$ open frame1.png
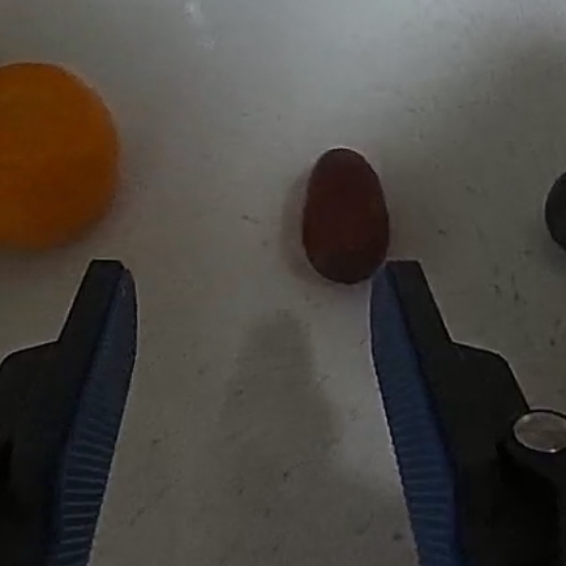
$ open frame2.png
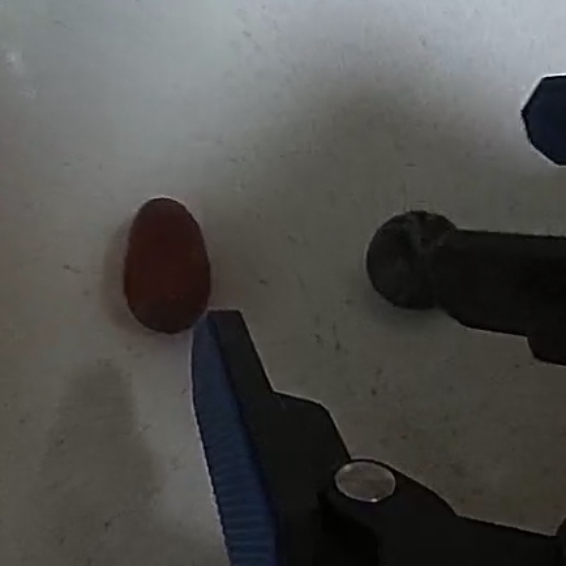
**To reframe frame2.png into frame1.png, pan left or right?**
Left.

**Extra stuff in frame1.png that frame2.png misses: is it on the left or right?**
Left.

